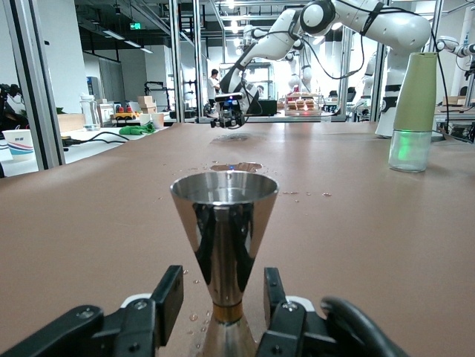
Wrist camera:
Seen by the camera, which item is not farther left, the cup seen at (18, 139) or the jigger seen at (223, 206)?
the jigger
If a visual-servo error is the jigger seen at (223, 206)'s pixel position minus the bottle seen at (411, 139)'s, does the x part of that error point left or right?
left
Would the jigger seen at (223, 206) need a longer hook than the cup seen at (18, 139) to pull it in to the camera?
no
Sweeping a ruler's edge top-to-bottom across the picture, which object does it meet first, the bottle seen at (411, 139) or the jigger seen at (223, 206)?
the bottle
Sliding the bottle seen at (411, 139) straight sideways in the image until it meets the cup seen at (18, 139), which direction would it travel: left or right?
left
